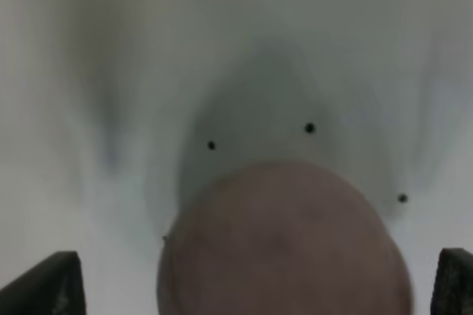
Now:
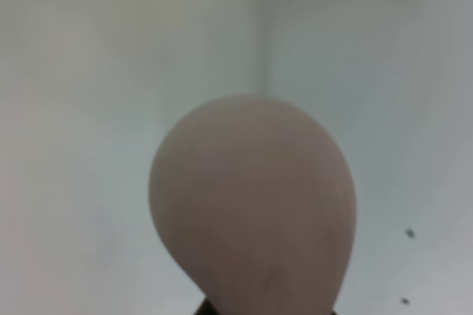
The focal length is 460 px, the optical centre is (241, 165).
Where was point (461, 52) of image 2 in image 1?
out of view
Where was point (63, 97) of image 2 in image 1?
out of view
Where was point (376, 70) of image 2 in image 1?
out of view
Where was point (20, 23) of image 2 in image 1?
out of view
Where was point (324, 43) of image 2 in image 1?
out of view
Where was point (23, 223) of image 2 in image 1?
out of view
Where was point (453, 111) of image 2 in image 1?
out of view
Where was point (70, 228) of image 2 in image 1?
out of view
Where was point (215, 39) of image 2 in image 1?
out of view
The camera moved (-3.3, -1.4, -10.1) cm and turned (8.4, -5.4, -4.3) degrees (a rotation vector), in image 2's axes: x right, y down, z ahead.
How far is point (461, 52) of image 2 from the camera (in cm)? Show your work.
In image 1: out of view, so can't triangulate
Estimated depth: about 19.2 cm
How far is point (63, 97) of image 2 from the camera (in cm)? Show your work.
In image 1: out of view, so can't triangulate
Estimated depth: about 22.2 cm
